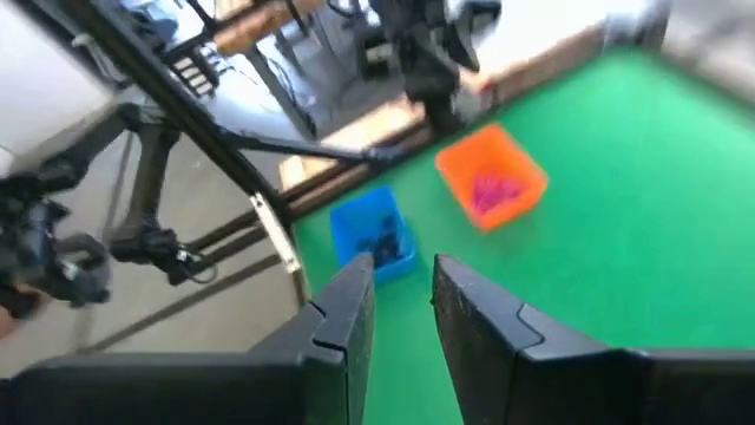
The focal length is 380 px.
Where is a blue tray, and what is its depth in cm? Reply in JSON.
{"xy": [359, 222], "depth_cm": 67.0}
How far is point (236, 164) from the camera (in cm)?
63.1
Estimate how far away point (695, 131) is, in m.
0.551
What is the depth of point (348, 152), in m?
0.692
